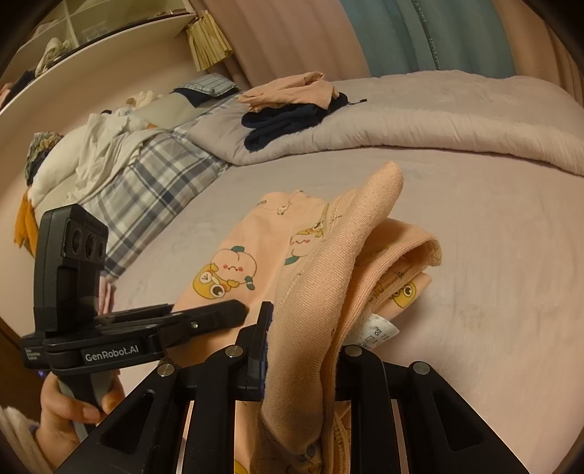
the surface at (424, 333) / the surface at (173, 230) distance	55.9 centimetres
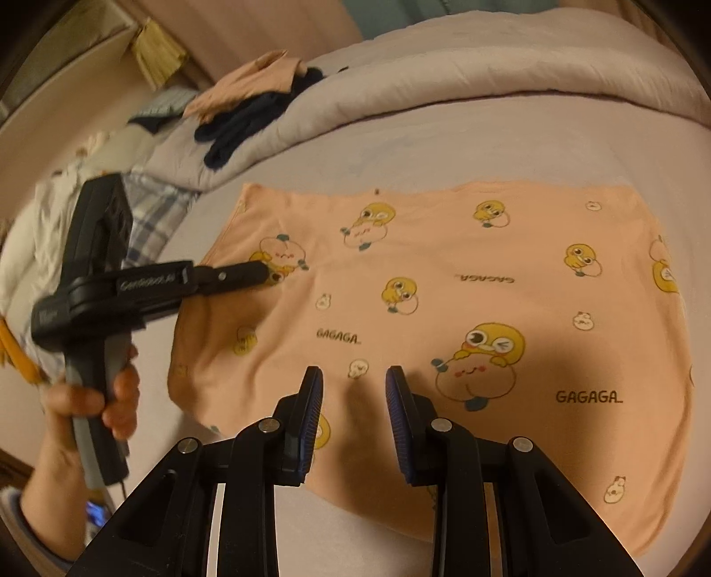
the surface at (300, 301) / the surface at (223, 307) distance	5.5 centimetres
